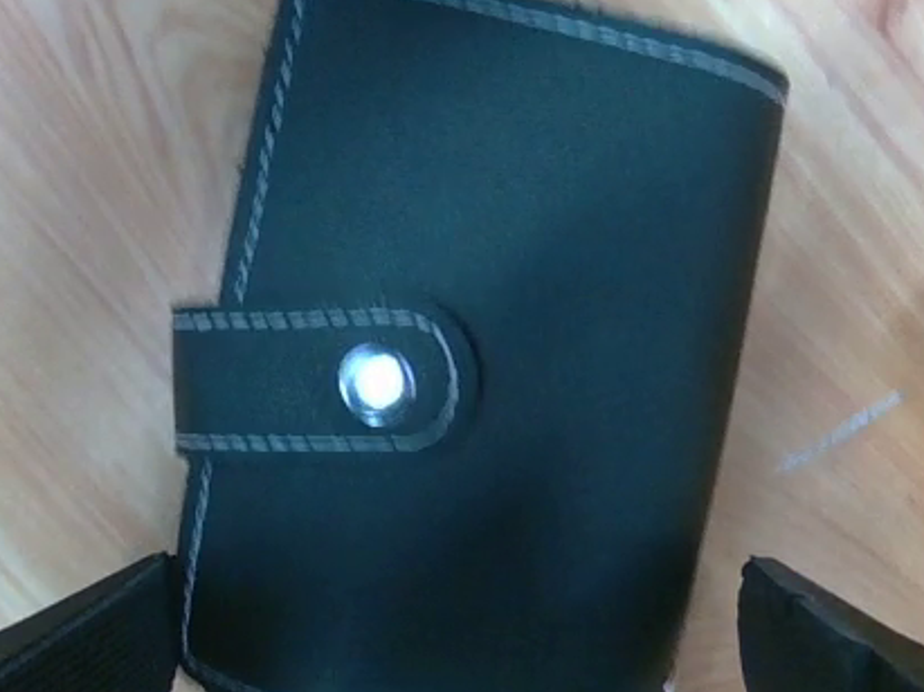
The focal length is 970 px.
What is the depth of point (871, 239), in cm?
15.2
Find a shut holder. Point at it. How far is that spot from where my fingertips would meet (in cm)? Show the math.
Where the fingertips would meet: pixel (460, 582), depth ≈ 14.9 cm
Shut holder: pixel (500, 326), depth ≈ 13.0 cm
Forward = object depth - fingertip depth = 13.0 - 14.9 = -1.9 cm
Right of the fingertips ≈ 0.6 cm
Down from the fingertips ≈ -3.7 cm
Total distance = sqrt(forward^2 + right^2 + down^2) = sqrt((-1.9)^2 + 0.6^2 + (-3.7)^2) = 4.2 cm
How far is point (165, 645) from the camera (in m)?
0.140
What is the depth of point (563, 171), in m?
0.128
